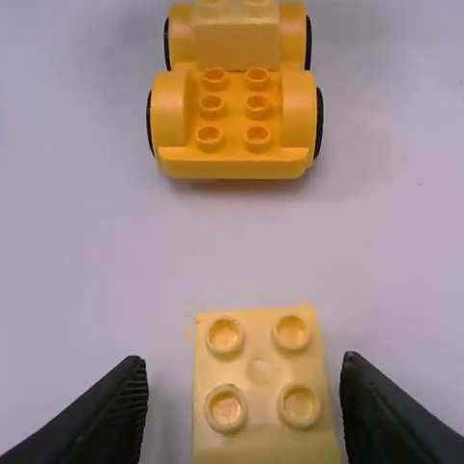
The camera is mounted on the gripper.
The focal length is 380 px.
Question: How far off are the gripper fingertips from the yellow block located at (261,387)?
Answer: 0.4in

